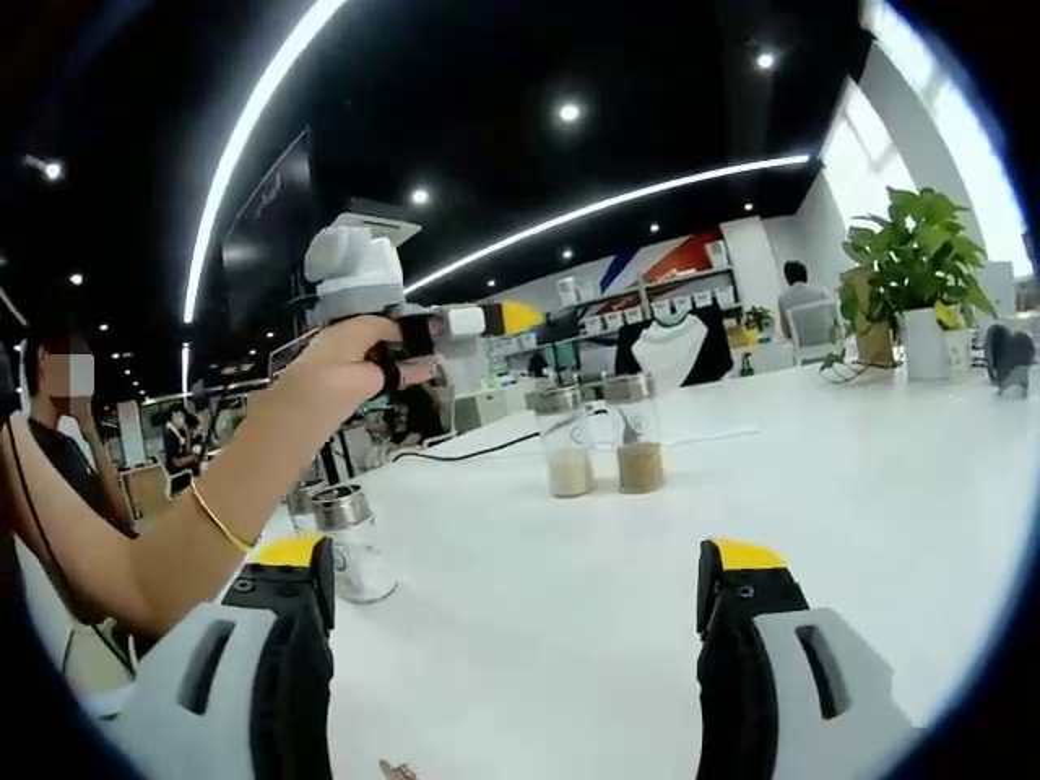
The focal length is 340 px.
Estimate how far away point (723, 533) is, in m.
0.209
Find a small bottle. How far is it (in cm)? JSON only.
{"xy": [561, 415], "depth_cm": 36.0}
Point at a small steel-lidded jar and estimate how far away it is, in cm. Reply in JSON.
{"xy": [629, 397], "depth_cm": 32.5}
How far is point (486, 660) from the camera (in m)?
0.145
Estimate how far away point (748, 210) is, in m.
3.597
